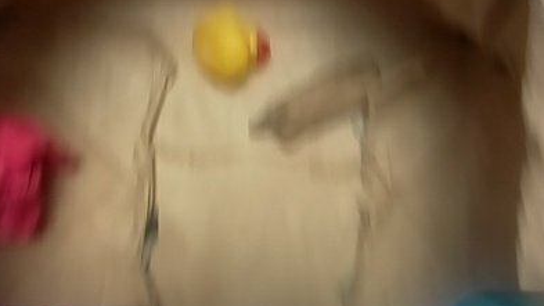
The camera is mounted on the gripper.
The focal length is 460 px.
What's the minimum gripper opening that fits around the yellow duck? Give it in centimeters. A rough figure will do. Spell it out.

Three centimetres

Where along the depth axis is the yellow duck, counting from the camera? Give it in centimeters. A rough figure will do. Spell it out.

Twenty centimetres

